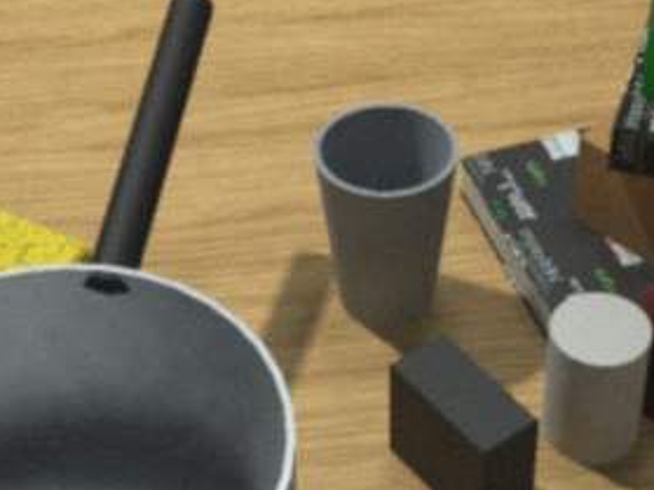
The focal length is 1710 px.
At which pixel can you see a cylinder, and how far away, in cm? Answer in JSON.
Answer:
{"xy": [594, 378], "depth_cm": 75.3}

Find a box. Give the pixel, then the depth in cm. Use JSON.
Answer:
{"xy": [462, 434], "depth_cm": 73.1}

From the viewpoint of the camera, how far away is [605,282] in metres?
0.846

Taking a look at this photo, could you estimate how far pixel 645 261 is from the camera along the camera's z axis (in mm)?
855

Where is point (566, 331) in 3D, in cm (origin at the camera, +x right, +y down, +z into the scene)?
(10.6, 3.9, 76.2)

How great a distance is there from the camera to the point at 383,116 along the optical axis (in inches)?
32.90

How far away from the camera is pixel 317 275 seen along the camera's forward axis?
888mm

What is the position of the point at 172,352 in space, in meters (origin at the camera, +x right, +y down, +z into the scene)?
(-0.068, 0.047, 0.750)

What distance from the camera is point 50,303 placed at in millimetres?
743

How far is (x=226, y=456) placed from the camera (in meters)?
0.773

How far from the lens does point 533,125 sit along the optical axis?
97.2 centimetres

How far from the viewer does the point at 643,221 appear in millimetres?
841
